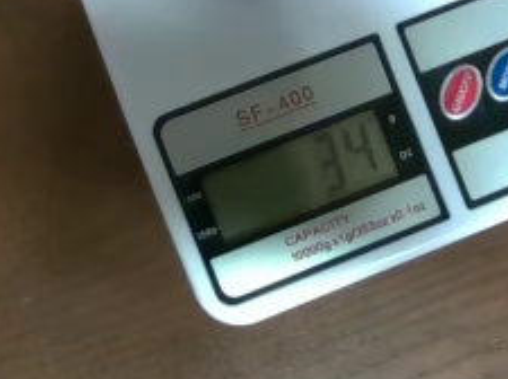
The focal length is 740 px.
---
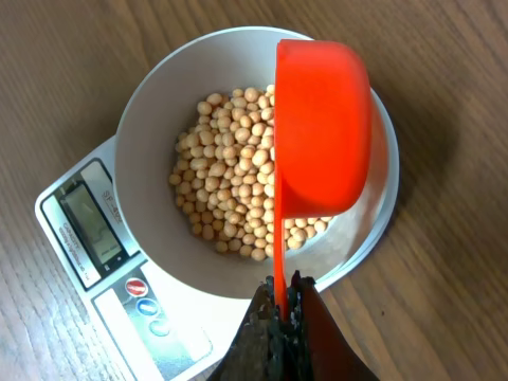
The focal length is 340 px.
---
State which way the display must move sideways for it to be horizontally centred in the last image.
Right
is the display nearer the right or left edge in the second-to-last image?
Right
